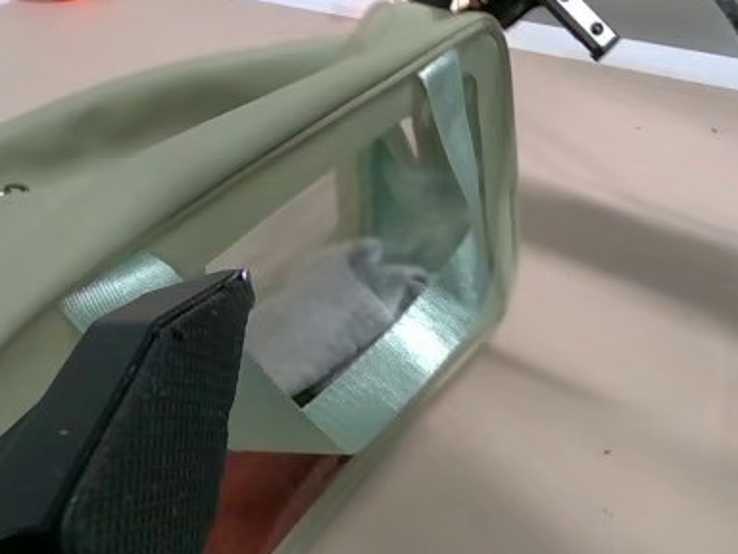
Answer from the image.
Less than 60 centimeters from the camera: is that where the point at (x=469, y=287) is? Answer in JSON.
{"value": true}

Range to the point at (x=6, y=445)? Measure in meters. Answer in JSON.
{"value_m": 0.067}

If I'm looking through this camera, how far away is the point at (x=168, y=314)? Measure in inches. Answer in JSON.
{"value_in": 3.3}

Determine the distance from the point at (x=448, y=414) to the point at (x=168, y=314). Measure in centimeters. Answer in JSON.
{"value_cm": 25.6}

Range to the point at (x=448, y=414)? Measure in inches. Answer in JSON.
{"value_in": 12.9}

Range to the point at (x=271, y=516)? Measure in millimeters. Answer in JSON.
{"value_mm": 276}

